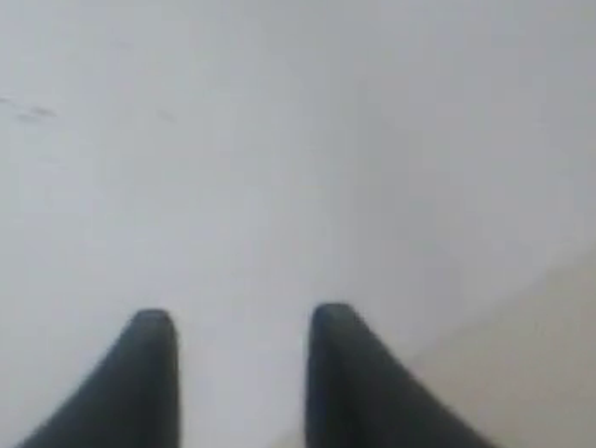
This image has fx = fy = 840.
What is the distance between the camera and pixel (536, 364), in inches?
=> approximately 26.8 in
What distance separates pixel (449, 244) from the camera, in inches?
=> approximately 25.2 in
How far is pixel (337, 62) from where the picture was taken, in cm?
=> approximately 53.4 cm
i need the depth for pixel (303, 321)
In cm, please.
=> approximately 62.3 cm
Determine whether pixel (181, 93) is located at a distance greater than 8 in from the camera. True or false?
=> true
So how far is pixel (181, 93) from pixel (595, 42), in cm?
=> approximately 29.8 cm
